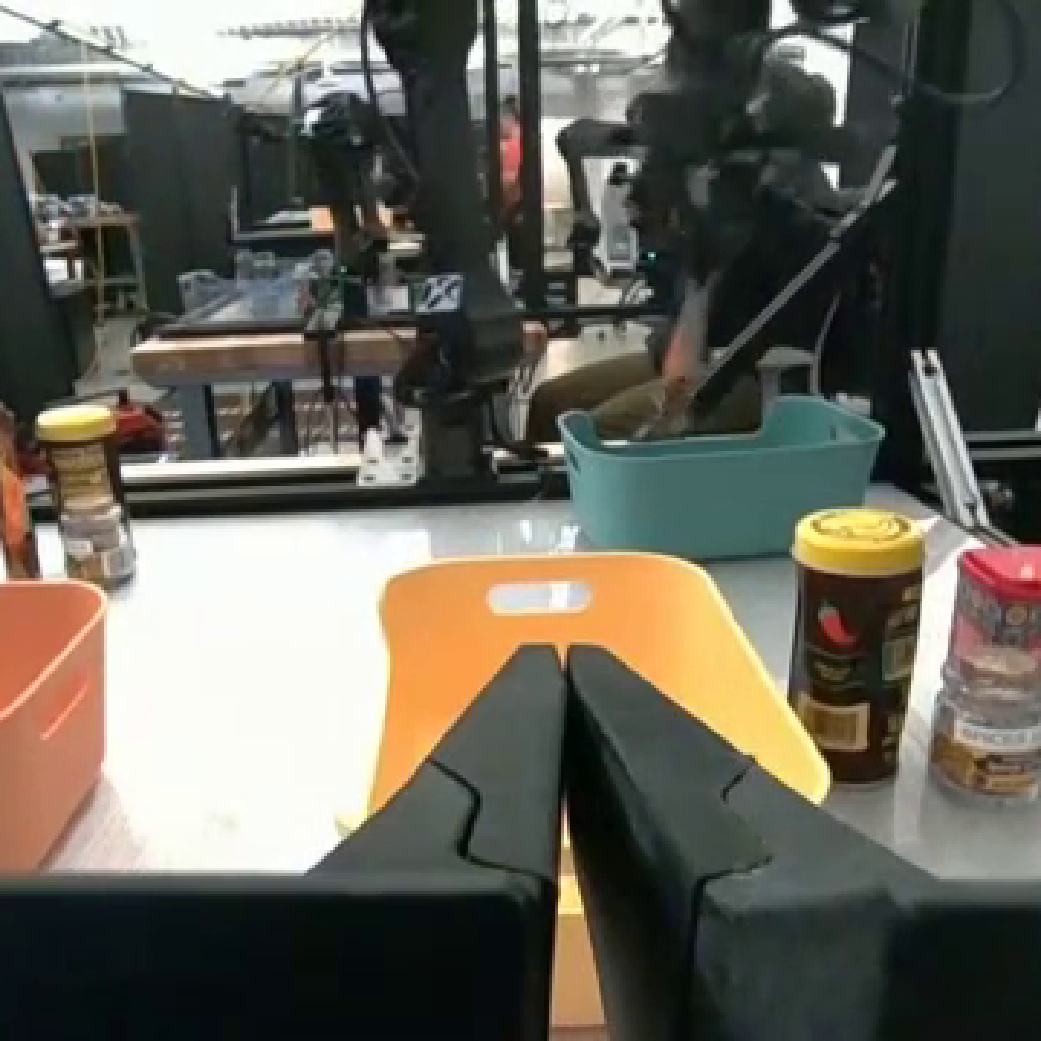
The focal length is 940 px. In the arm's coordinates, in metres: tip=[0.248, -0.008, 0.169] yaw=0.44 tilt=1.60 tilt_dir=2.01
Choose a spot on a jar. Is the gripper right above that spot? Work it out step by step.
Jar: at (987, 747)
Spot straight below the gripper: below the image
Gap right in the image ~ 0.179 m
Gap up in the image ~ 0.222 m
Image right, in the arm's axes = (cos(yaw), sin(yaw)) = (cos(0.44), sin(0.44)) = (0.905, 0.426)
Image up, in the arm's axes = (-sin(yaw), cos(yaw)) = (-0.426, 0.905)
Move = gap right * image right + gap up * image up = 0.179 * (0.905, 0.426) + 0.222 * (-0.426, 0.905) = (0.067, 0.277) m
New position = tip + move = (0.248, -0.008) + (0.067, 0.277) = (0.315, 0.269) m
Distance to move = sqrt(0.067**2 + 0.277**2) = 0.285 m
Lined up (within 0.02 m)? 0.285 >= 0.02, so no
